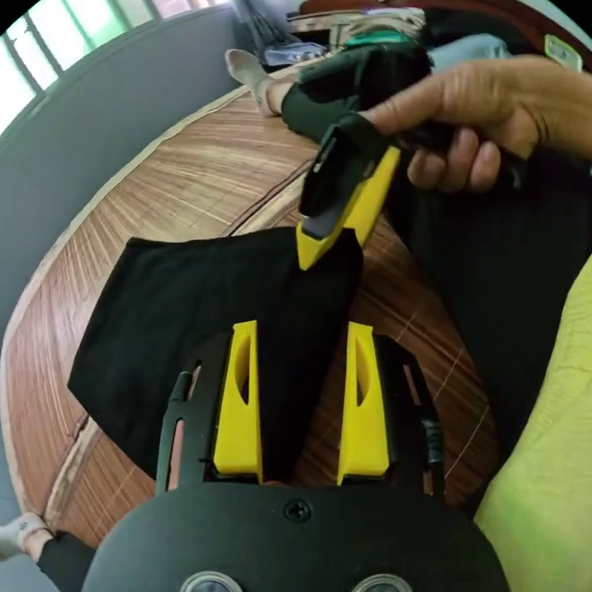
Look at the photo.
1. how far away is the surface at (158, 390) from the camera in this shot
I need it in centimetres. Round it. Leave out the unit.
23
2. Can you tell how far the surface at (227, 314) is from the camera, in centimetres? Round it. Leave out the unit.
25
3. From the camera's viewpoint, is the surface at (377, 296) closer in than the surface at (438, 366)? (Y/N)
N
